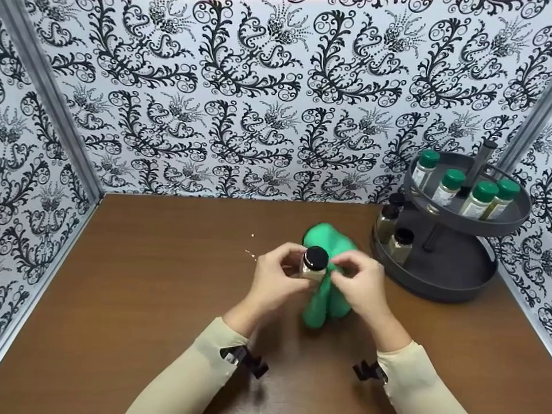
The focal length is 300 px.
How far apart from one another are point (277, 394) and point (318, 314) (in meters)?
0.160

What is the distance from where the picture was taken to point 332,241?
588 mm

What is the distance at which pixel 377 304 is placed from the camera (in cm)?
49.3

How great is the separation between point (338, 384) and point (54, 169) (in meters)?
0.837

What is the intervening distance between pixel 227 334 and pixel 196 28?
1.928 ft

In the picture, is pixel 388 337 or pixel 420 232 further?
pixel 420 232

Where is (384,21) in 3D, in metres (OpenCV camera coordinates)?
(0.216, -0.368, 0.589)

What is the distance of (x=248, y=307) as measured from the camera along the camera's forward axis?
49.9 centimetres

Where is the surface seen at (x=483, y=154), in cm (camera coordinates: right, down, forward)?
(42.3, -10.7, 60.3)

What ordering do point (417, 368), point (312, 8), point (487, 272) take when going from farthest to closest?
point (487, 272)
point (312, 8)
point (417, 368)

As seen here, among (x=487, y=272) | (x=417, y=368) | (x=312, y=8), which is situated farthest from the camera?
(x=487, y=272)

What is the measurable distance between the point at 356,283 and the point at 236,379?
0.297m

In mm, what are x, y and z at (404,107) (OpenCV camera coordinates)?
(314, -241, 724)

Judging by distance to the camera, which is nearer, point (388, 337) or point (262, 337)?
point (388, 337)

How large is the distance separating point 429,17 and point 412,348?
2.025 ft

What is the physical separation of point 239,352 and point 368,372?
0.222m

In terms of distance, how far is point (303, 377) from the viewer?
22.83 inches

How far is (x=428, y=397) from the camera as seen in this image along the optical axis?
1.481ft

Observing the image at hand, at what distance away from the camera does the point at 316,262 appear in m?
0.518

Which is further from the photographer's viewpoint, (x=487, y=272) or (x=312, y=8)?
(x=487, y=272)

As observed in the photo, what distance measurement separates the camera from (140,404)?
18.08 inches

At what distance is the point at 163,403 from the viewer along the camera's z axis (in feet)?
1.504

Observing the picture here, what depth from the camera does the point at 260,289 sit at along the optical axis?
508 mm
